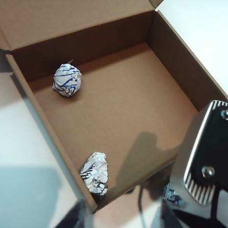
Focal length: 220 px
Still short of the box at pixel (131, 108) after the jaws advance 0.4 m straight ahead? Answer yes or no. no
